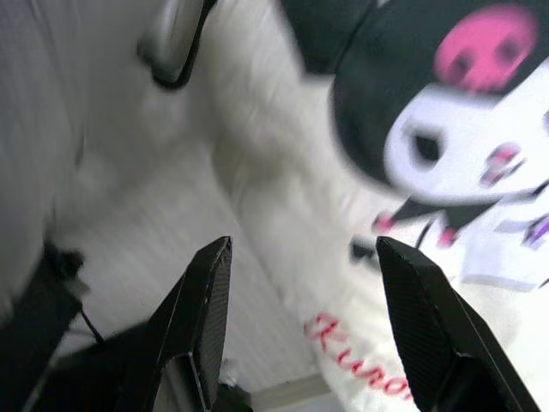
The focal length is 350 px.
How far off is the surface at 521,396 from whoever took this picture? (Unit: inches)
2.5
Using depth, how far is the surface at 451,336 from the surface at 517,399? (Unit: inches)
0.5
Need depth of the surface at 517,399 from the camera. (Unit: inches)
2.5
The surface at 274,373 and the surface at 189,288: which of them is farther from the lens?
surface at 274,373
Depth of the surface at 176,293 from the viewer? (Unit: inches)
3.2
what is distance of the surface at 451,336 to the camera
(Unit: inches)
2.8
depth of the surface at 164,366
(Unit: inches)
2.6
